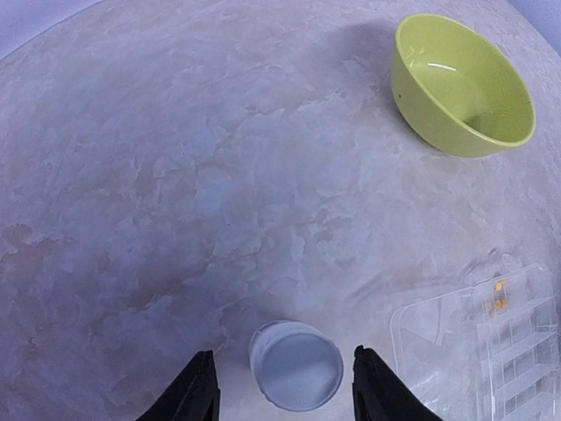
(1) Distance of the small white round cup from the gripper fingertips (mm)? Leave out the unit.
Solution: 12
(2) Distance of the lime-green bowl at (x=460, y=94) from the gripper fingertips (mm)? Leave out the unit.
Solution: 224
